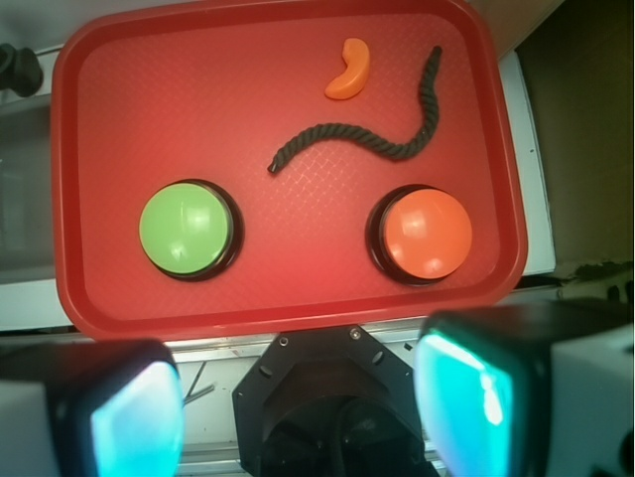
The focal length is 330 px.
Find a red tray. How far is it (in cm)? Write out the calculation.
Pixel: (100, 288)
Edge pixels: (53, 182), (510, 142)
Size in pixels = √((510 − 53)² + (182 − 142)²) = 459 px
True size ≈ 43.4 cm
Distance from the camera = focal length × true size / size in pixels = 330 × 43.4 / 459 = 31.2 cm
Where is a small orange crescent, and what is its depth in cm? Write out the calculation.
Pixel: (358, 70)
Edge pixels: (340, 99), (363, 41)
Size in pixels = √((363 − 340)² + (99 − 41)²) = 62 px
True size ≈ 6.0 cm
Distance from the camera = focal length × true size / size in pixels = 330 × 6.0 / 62 = 31.9 cm
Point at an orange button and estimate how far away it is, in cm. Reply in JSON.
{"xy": [426, 232], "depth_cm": 26.2}
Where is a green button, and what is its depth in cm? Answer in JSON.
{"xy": [187, 229], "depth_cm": 26.8}
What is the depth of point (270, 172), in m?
0.304
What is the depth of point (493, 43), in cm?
30.9
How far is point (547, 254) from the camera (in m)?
0.320
